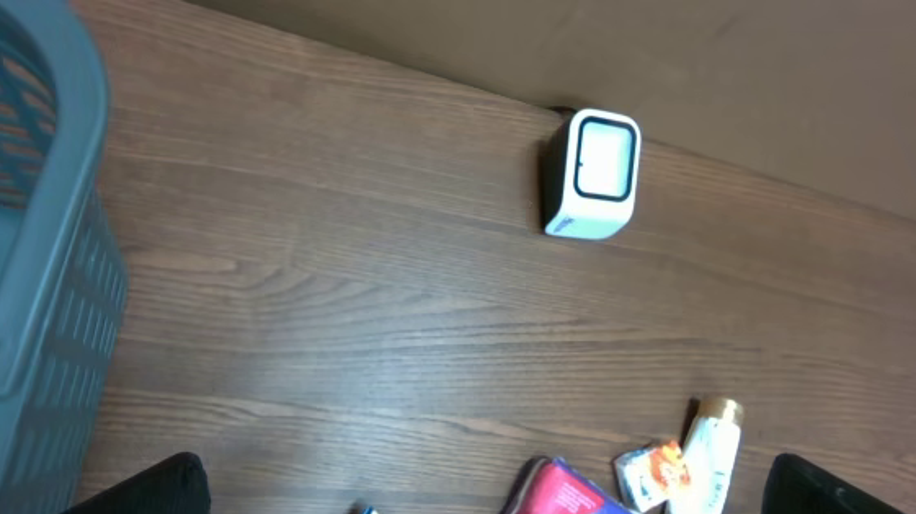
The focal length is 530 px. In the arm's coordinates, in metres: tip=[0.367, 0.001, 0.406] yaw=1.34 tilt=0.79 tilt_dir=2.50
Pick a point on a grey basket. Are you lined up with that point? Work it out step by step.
Grey basket: at (36, 258)
Where the gripper would land, going straight down: (297, 440)
Error right in the picture ≈ -0.117 m
Error up in the picture ≈ 0.068 m
Picture right, in the arm's axes = (cos(yaw), sin(yaw)) = (cos(1.34), sin(1.34)) = (0.229, 0.973)
Picture up, in the arm's axes = (-sin(yaw), cos(yaw)) = (-0.973, 0.229)
Move = error right × picture right + error up × picture up = -0.117 × (0.229, 0.973) + 0.068 × (-0.973, 0.229) = (-0.093, -0.098) m
Target = tip + move = (0.367, 0.001) + (-0.093, -0.098) = (0.274, -0.097) m
Length of the move = √((-0.093)² + (-0.098)²) = 0.135 m
Lined up (within 0.02 m)? 0.135 ≥ 0.02, so no
